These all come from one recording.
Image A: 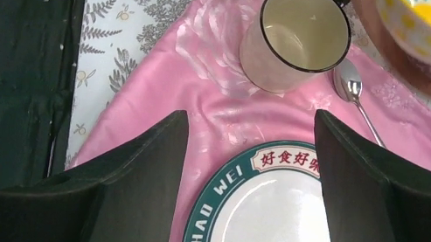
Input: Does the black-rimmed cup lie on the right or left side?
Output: right
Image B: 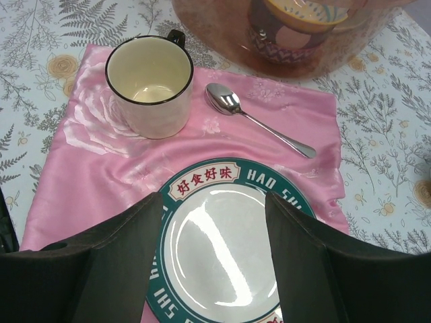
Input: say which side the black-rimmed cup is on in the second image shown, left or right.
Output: left
